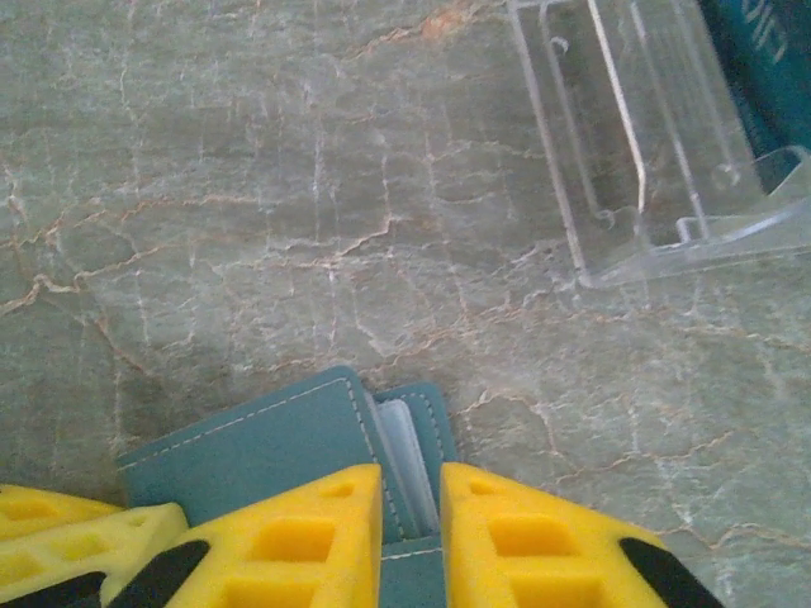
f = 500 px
Estimate how far the wallet sits to the left or right of the gripper tips. [inches] Use signs: + is right.
-1.0
Suppose you drive the end effector forward by 2.8 in. Would you still come up short of the wallet?
no
